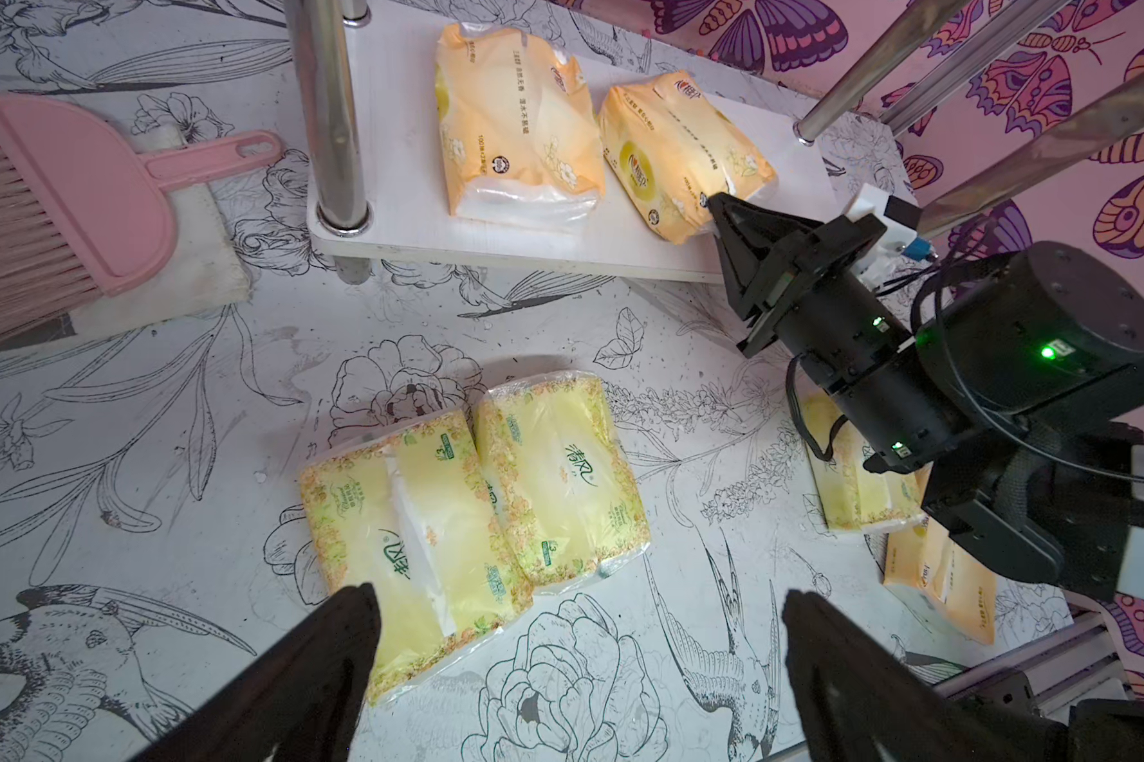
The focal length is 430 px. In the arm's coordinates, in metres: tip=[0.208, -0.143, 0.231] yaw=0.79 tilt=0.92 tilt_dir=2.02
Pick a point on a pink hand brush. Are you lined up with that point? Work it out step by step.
Pink hand brush: pixel (81, 229)
Where the gripper would land if lowered straight down: (462, 576)
Error right in the image ≈ -0.230 m
Error up in the image ≈ 0.178 m
Image right, in the arm's axes = (cos(yaw), sin(yaw)) = (cos(0.79), sin(0.79)) = (0.704, 0.710)
Image up, in the arm's axes = (-sin(yaw), cos(yaw)) = (-0.710, 0.704)
Move = error right × image right + error up × image up = -0.230 × (0.704, 0.710) + 0.178 × (-0.710, 0.704) = (-0.288, -0.038) m
Goal = tip + move = (0.208, -0.143) + (-0.288, -0.038) = (-0.080, -0.181) m
Distance to move = √((-0.288)² + (-0.038)²) = 0.290 m
Lined up (within 0.02 m)? 0.290 ≥ 0.02, so no
